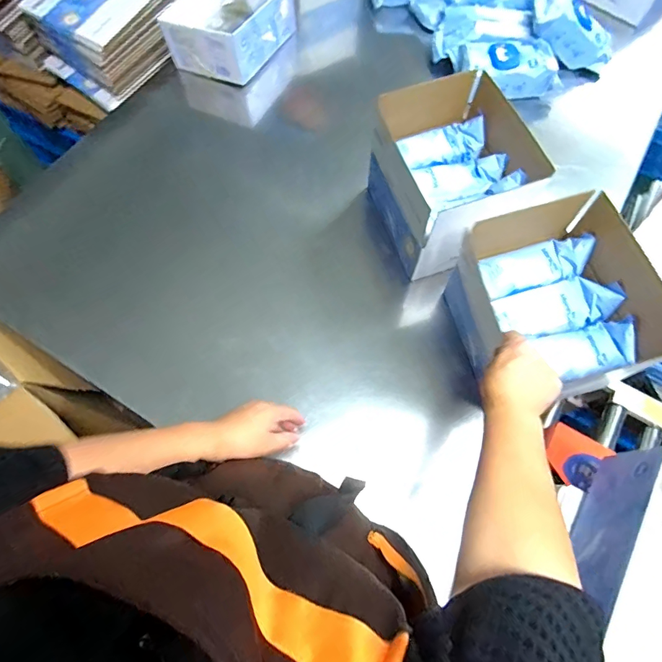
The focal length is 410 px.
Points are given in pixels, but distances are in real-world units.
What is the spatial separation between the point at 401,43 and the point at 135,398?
148.3cm

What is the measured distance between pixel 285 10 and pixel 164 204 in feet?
1.774

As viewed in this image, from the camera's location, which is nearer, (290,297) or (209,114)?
(290,297)

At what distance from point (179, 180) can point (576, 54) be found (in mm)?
1001

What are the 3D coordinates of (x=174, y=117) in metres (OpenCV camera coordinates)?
(-0.429, -0.585, 1.123)

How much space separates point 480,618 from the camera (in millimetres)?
261

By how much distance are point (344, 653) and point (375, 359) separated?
0.542 meters

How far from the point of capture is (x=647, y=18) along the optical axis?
1.062m

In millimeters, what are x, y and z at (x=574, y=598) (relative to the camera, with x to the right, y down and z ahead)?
(169, 185, 284)

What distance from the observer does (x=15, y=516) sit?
224 millimetres

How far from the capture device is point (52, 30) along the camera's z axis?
3.281 feet

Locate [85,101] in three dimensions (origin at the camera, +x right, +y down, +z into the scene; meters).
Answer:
(-0.663, -0.619, 1.104)

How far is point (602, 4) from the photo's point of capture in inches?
42.67

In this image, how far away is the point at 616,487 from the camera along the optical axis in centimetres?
48.1

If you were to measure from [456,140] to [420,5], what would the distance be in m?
0.583

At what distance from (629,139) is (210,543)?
1202 mm

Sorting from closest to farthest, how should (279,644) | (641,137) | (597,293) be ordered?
(279,644) < (597,293) < (641,137)

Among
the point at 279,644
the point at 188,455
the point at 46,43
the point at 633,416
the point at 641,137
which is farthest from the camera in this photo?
the point at 46,43

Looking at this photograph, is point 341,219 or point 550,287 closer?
point 550,287

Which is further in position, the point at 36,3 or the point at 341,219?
the point at 36,3

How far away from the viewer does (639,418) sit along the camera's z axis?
27.59 inches

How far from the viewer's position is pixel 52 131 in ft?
4.045

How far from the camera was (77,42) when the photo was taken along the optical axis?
3.109 ft
